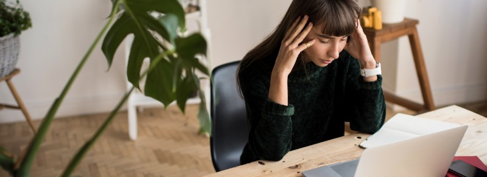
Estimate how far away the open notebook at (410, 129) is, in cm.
162.8
